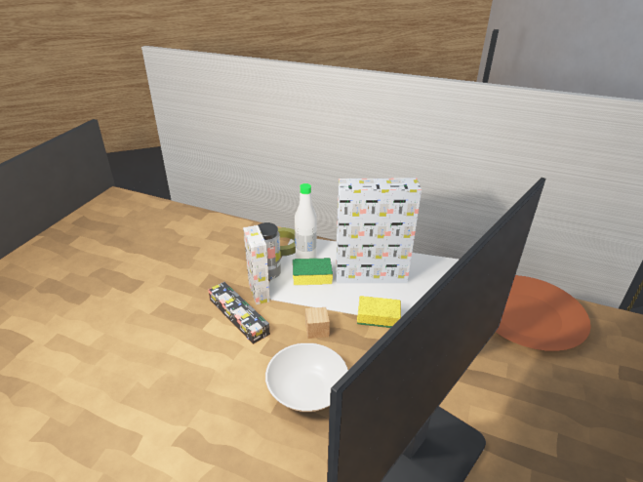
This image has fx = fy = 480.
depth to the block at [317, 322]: 110.6 centimetres
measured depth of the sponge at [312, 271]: 126.7 centimetres
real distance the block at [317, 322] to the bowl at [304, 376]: 12.7 centimetres
